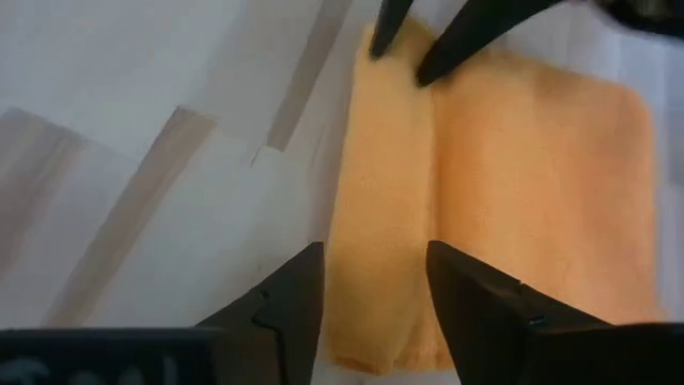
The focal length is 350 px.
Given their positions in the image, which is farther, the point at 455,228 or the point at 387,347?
the point at 455,228

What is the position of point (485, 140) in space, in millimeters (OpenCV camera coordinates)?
(66, -25, 160)

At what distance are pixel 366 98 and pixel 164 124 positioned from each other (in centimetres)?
8.1

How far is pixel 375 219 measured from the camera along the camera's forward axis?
133 millimetres

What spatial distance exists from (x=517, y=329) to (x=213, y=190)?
103 mm

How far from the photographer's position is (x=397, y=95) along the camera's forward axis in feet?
0.510

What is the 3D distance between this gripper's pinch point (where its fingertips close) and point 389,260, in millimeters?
21

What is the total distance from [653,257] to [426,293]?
0.139 metres

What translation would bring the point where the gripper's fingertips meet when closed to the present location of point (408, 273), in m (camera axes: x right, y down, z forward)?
(0.014, 0.011, 0.019)

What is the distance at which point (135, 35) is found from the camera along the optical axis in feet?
0.430

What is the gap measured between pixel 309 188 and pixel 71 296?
0.082 meters

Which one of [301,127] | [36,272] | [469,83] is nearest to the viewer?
[36,272]

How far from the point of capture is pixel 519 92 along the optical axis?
0.175m

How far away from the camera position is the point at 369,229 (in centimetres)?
13.1

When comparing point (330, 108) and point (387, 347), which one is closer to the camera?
point (387, 347)

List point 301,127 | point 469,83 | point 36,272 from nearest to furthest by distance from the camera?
point 36,272 < point 301,127 < point 469,83

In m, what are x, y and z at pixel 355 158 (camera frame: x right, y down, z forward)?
(0.005, -0.014, 0.141)

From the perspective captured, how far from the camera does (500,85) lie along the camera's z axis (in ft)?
0.567

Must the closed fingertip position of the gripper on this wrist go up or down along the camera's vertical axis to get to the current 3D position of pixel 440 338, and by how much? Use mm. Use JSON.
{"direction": "down", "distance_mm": 34}

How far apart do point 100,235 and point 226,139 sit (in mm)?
52

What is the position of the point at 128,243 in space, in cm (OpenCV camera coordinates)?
(-6.9, 1.6, 11.0)

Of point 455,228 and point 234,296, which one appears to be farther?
point 455,228

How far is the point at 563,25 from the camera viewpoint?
0.224m

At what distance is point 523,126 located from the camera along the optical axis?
0.170 metres

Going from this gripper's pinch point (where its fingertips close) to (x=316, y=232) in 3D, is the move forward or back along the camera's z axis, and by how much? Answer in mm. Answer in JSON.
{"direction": "forward", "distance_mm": 22}

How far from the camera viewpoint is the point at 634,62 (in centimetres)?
23.8

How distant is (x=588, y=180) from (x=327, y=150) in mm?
137
